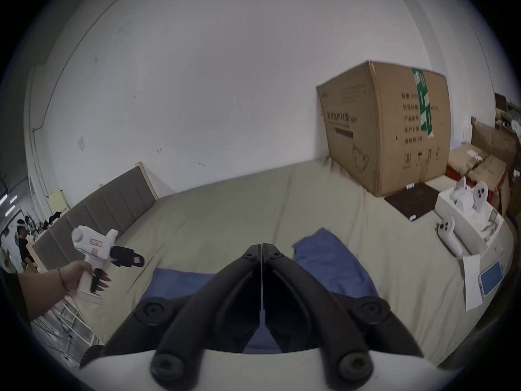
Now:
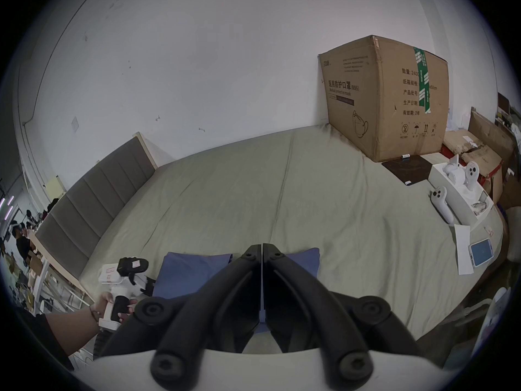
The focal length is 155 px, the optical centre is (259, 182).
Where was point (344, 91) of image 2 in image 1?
[343, 123]
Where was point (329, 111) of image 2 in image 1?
[329, 143]
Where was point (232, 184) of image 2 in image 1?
[227, 224]
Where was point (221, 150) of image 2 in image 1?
[220, 186]
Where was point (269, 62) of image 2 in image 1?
[268, 96]
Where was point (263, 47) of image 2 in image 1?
[262, 81]
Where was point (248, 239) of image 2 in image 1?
hidden
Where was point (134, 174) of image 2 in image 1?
[134, 203]
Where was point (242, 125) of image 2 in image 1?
[242, 161]
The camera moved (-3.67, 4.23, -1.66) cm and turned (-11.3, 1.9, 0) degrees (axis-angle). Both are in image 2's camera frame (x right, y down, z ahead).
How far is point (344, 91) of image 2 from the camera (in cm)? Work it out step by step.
Match in image 1: (343, 123)
Lens distortion: too large to triangulate
Depth ≈ 63.2 cm
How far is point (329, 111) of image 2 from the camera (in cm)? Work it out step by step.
Match in image 1: (329, 143)
Lens distortion: too large to triangulate
Depth ≈ 94.4 cm
